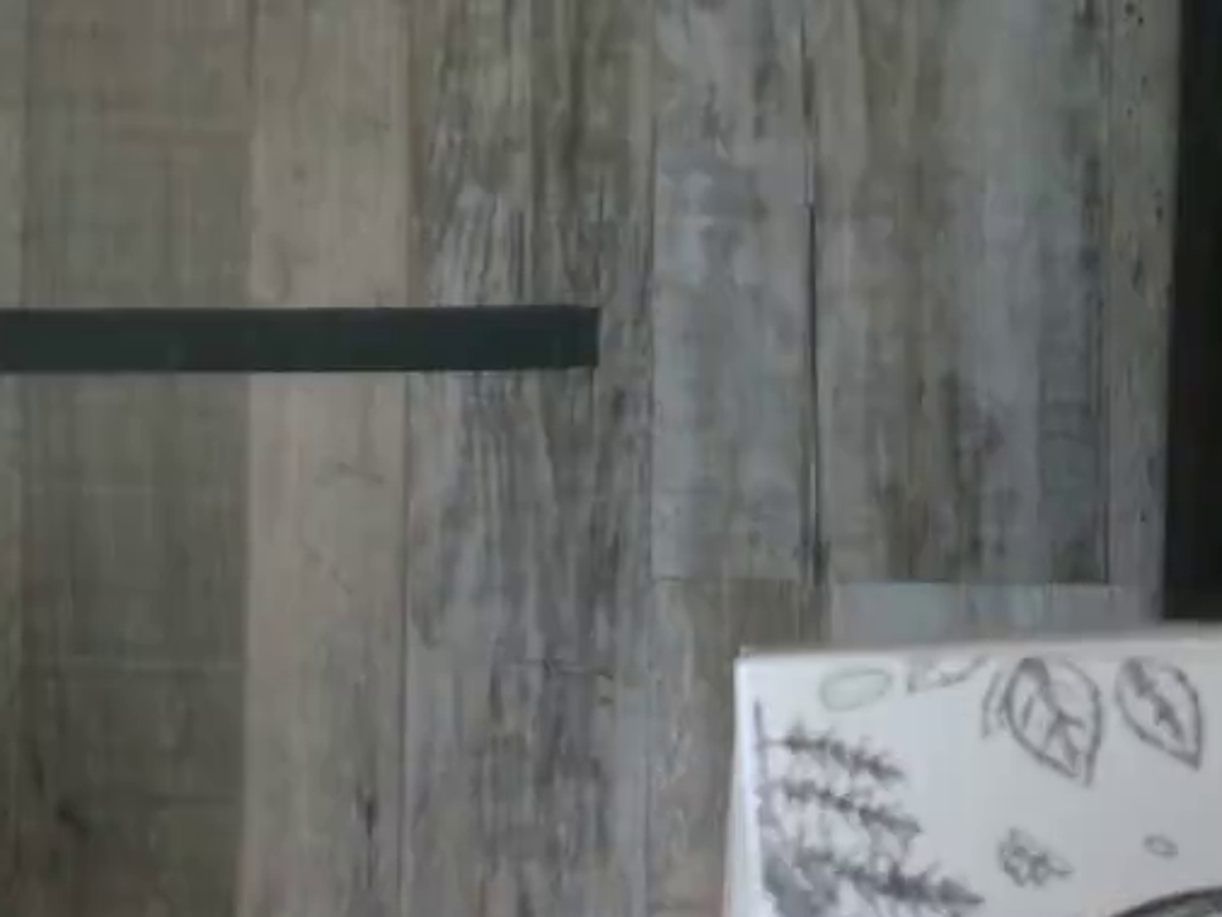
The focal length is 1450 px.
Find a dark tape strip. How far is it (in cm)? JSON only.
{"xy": [381, 337], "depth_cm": 43.0}
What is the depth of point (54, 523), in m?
0.430
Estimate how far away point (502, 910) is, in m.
0.429
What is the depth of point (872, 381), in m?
0.431
